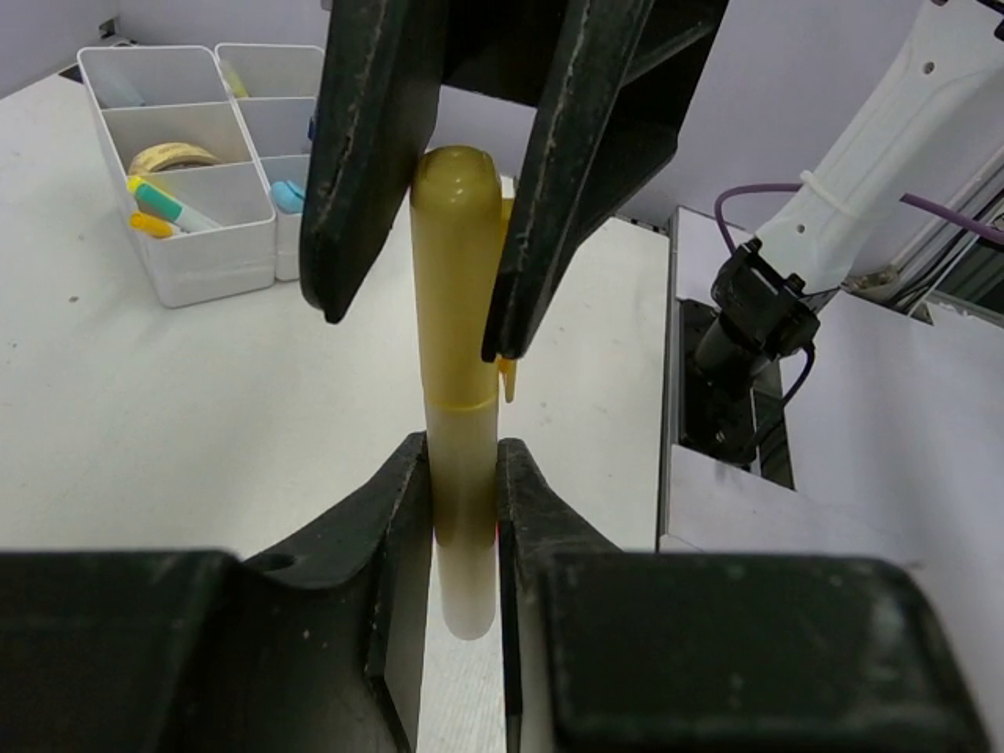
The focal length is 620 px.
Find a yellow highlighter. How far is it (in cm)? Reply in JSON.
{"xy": [458, 210], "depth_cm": 9.0}
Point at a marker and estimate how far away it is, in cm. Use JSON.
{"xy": [162, 203], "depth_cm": 43.6}
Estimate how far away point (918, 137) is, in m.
0.38
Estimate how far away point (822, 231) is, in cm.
44.6
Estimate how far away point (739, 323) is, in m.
0.52
